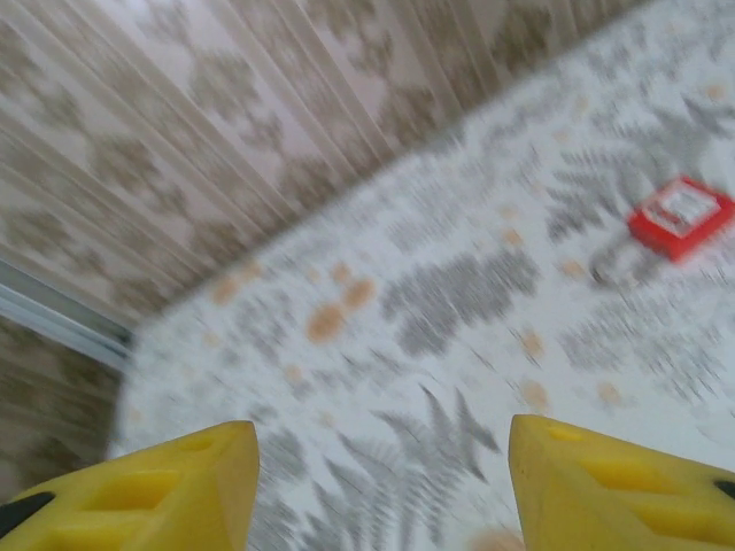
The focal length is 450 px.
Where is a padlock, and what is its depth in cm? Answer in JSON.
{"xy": [685, 212], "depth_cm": 27.3}
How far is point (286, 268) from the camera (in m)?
0.494
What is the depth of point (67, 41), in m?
0.395
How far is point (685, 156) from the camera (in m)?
0.318
